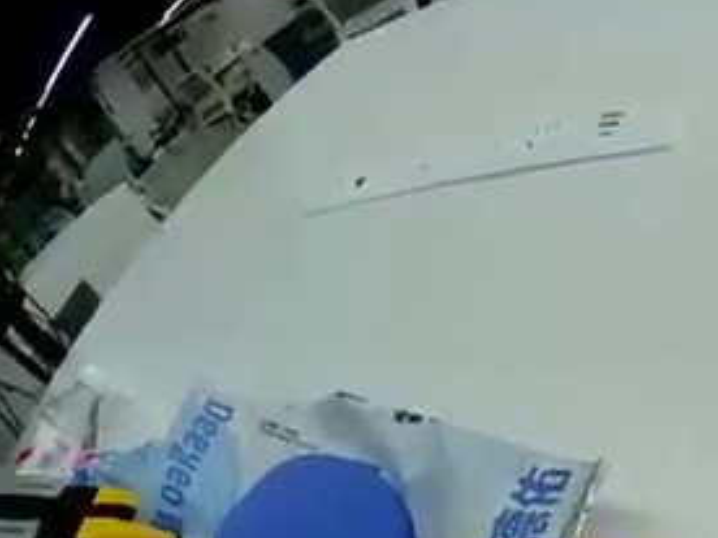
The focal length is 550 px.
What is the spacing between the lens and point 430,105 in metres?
0.47

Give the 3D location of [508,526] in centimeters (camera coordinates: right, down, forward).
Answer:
(3.5, 6.7, 12.7)

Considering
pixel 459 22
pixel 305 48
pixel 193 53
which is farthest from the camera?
pixel 193 53

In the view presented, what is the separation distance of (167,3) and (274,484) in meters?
5.91

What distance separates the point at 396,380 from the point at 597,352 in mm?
91

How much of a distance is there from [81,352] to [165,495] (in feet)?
1.61

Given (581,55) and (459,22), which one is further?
(459,22)

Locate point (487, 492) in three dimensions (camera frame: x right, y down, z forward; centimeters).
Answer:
(3.4, 6.3, 14.2)

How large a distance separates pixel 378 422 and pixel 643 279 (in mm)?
116

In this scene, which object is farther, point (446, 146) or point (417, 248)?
point (446, 146)

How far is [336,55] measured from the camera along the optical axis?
1.02 metres

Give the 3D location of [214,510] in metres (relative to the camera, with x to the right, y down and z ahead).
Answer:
(-0.074, 0.106, 0.232)

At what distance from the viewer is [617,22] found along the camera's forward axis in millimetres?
398

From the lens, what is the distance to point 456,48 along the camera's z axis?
1.910ft

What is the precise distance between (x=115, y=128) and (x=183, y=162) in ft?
3.42

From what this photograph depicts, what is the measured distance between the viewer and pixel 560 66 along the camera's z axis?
15.14 inches

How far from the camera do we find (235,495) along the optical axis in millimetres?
233

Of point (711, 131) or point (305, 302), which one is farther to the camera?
point (305, 302)

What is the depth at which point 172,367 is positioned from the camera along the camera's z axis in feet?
1.34

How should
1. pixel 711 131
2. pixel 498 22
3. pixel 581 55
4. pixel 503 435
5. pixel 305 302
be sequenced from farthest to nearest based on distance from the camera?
pixel 498 22 → pixel 581 55 → pixel 305 302 → pixel 711 131 → pixel 503 435

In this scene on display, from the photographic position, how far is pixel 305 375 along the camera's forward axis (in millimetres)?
286

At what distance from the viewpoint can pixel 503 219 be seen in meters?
0.28

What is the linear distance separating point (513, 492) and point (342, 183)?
0.35m
